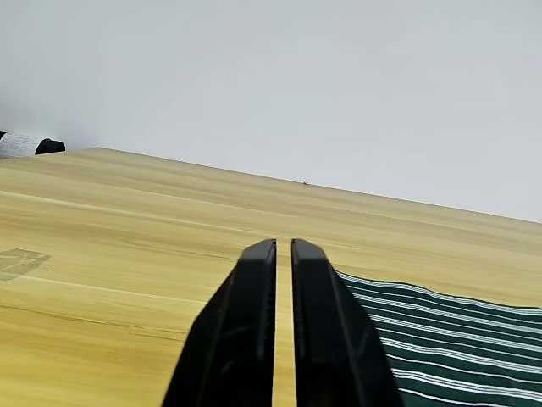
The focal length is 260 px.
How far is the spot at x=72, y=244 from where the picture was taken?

30.6cm

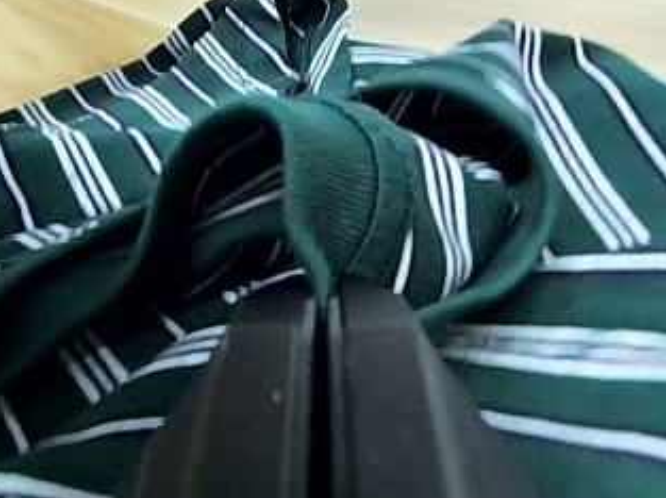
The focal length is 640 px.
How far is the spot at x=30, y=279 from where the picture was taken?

14.1cm

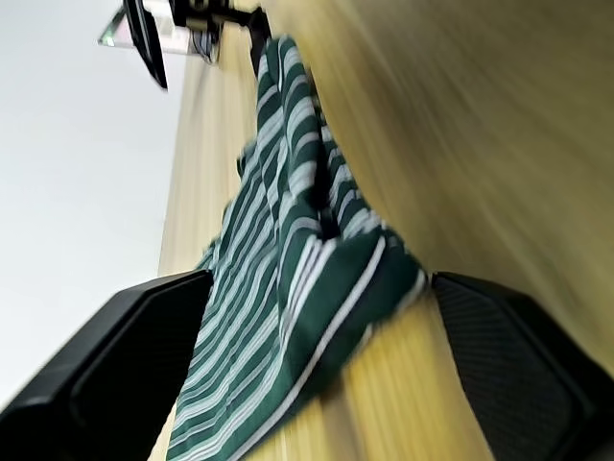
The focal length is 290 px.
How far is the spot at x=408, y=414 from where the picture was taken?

10.3cm

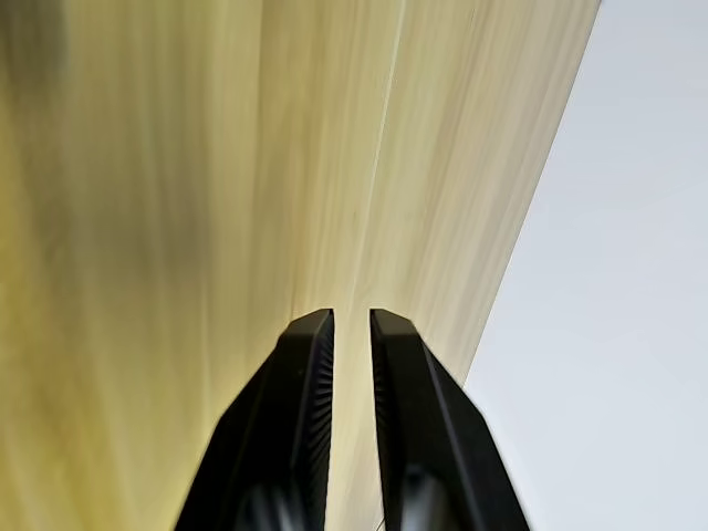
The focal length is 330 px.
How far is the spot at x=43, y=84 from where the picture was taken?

7.7cm

